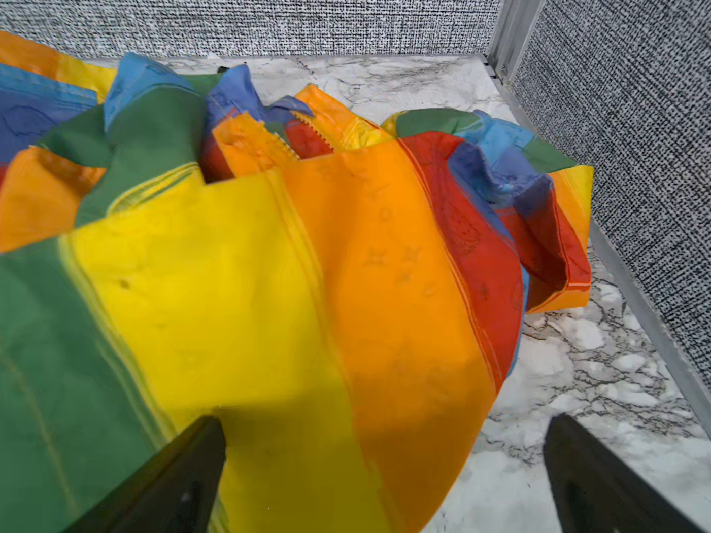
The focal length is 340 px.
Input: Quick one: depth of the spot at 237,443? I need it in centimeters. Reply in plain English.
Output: Relative to the camera, the spot at 237,443 sits at a depth of 10.4 cm.
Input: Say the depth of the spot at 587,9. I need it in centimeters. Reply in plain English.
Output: The camera sees the spot at 587,9 at a depth of 31.5 cm.
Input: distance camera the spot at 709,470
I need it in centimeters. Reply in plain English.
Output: The camera sees the spot at 709,470 at a depth of 19.3 cm.
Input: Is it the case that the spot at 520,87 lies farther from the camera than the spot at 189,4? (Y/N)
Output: Y.
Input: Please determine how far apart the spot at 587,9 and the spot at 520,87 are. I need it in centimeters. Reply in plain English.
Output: The Euclidean distance from the spot at 587,9 to the spot at 520,87 measures 12.4 cm.
